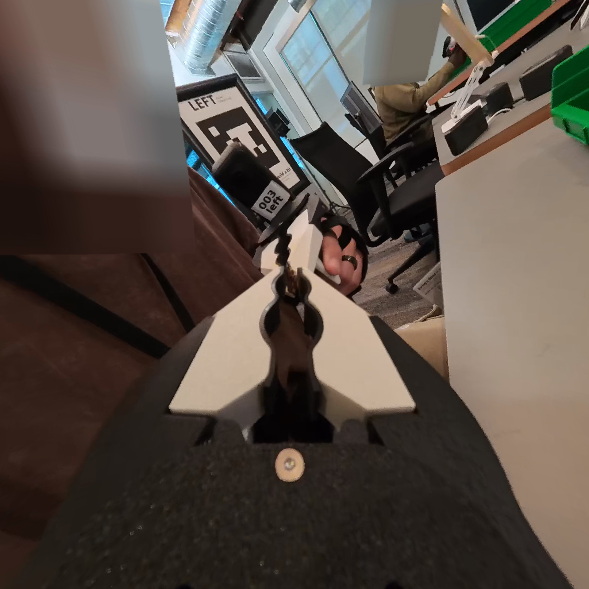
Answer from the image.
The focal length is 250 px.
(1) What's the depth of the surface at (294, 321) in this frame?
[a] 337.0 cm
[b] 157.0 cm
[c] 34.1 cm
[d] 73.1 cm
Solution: c
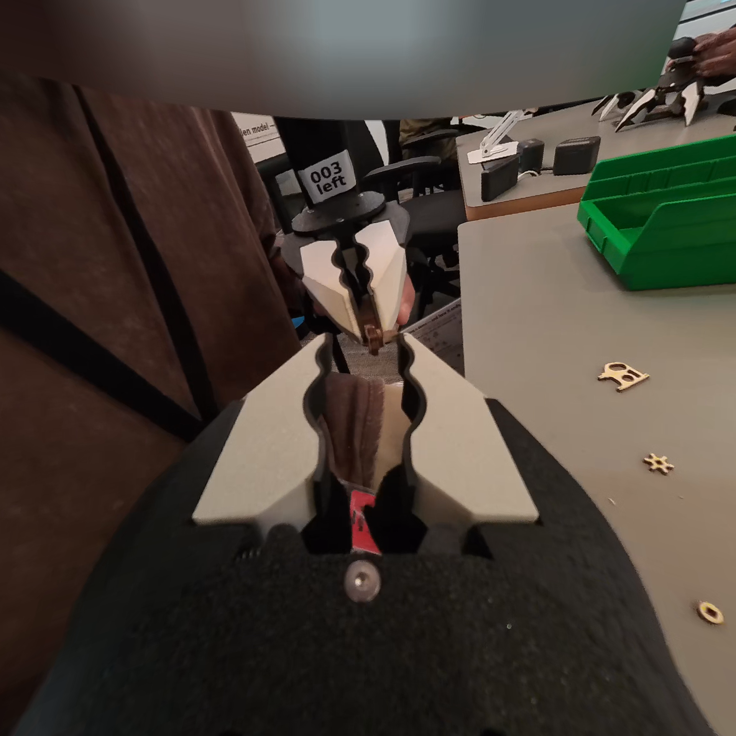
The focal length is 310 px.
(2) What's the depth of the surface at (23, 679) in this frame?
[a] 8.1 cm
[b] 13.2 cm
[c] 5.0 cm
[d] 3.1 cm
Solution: b
